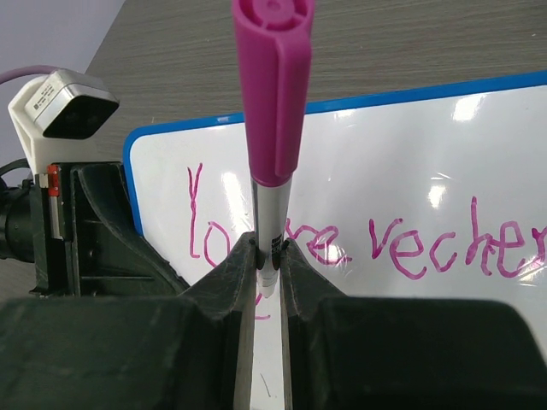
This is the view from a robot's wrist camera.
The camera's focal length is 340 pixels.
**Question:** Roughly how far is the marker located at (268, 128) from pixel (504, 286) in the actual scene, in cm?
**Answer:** about 15.6 cm

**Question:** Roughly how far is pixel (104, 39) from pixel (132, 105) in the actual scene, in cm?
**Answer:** about 22.9 cm

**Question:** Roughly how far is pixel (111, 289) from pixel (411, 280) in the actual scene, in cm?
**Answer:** about 18.7 cm

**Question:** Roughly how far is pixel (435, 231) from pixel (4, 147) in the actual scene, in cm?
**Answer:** about 68.2 cm

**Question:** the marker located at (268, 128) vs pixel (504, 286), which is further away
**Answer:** pixel (504, 286)

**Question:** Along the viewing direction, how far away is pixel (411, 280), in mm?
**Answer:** about 174 mm

